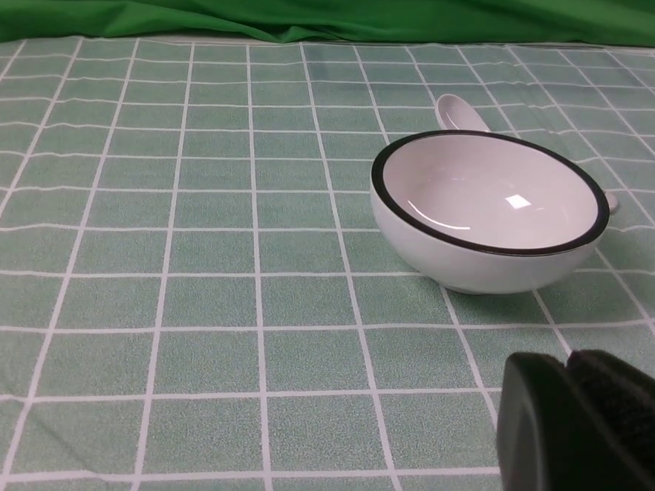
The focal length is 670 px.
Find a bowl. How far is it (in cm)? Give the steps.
Pixel: (491, 211)
Edges: (379, 152), (580, 264)
Span in pixels = sqrt((580 - 379)^2 + (264 - 152)^2) = 230 px
Real span ≈ 11.4 cm
Distance from the camera = focal length * real span / span in pixels = 670 * 11.4 / 230 = 33.2 cm
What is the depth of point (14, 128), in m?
0.455
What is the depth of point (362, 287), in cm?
34.6
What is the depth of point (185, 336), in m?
0.311
